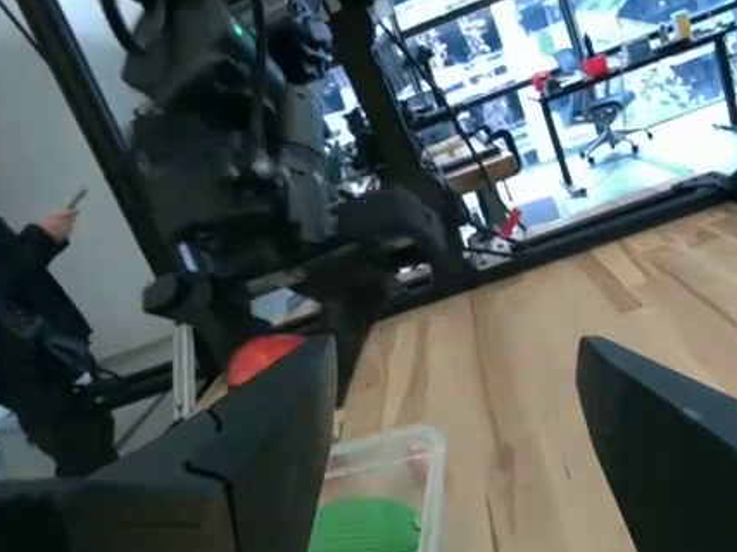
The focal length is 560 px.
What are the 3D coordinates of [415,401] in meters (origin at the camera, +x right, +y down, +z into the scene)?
(0.044, 0.115, 0.518)

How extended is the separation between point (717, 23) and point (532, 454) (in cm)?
396.0

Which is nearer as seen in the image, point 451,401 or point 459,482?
point 459,482

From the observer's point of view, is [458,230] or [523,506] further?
[458,230]

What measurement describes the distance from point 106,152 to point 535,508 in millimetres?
644

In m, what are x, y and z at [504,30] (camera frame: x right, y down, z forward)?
(0.857, -1.545, 3.426)

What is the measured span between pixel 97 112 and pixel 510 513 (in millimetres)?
647

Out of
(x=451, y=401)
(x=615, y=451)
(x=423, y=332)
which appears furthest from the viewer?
(x=423, y=332)

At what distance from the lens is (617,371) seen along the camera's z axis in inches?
3.43

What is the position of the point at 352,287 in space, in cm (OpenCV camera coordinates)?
(-0.8, 0.6, 31.0)

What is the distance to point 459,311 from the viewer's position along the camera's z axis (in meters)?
0.670

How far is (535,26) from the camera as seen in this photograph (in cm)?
340.4

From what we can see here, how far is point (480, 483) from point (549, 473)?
48mm

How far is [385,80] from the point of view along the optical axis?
640 millimetres

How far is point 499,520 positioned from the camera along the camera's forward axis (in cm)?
34.0

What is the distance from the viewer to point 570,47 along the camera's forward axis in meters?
3.410

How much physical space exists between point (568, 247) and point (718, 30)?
351.5cm

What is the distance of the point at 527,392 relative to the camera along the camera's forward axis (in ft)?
1.496

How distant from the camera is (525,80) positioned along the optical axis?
348.2cm

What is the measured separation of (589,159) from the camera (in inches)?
141.44

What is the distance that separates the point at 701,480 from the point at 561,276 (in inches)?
24.06

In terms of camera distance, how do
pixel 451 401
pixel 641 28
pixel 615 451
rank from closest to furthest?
pixel 615 451
pixel 451 401
pixel 641 28
